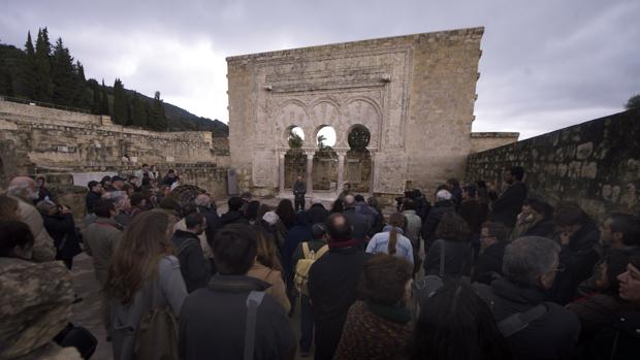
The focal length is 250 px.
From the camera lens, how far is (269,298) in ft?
4.11

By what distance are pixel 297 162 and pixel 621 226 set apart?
14361 mm

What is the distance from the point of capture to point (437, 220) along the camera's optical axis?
3443 mm

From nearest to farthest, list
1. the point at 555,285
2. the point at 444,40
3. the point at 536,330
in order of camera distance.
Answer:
the point at 536,330, the point at 555,285, the point at 444,40

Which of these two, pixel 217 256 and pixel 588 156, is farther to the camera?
pixel 588 156

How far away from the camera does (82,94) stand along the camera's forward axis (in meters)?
35.1

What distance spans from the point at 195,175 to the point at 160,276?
9532 mm

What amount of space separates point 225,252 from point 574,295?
2592 millimetres

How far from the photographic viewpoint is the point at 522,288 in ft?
4.19

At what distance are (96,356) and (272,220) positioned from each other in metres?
2.09

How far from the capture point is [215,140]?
80.3 feet

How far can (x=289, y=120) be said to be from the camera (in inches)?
437

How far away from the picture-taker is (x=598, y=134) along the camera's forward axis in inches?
106

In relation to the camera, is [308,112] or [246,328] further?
[308,112]

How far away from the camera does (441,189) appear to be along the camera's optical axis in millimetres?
4242

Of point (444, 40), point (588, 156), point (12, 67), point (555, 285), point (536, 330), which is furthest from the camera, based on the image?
point (12, 67)

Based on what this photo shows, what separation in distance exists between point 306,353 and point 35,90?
147ft

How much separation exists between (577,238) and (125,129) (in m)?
33.4

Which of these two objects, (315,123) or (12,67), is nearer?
(315,123)

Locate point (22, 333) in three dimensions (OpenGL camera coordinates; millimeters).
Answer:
(-1036, -535, -886)

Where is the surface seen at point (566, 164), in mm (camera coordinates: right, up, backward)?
(3131, 197, -3240)

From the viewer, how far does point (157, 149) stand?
1198cm

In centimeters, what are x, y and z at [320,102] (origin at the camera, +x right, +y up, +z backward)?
(2, 320, -1053)
